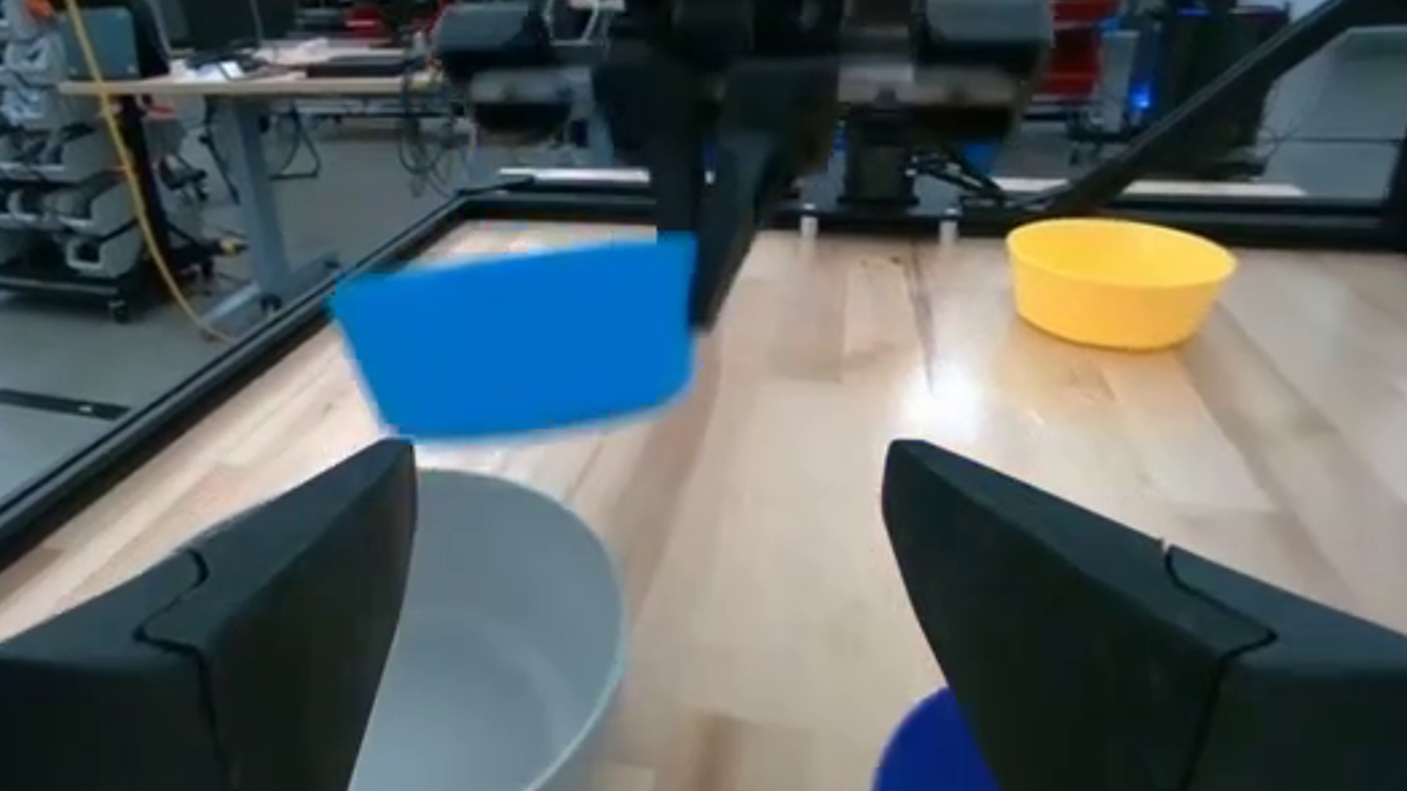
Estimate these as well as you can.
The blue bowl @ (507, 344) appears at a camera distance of 20.9 cm.
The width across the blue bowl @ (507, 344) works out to 4.3 cm.
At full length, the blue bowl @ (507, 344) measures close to 8.2 cm.
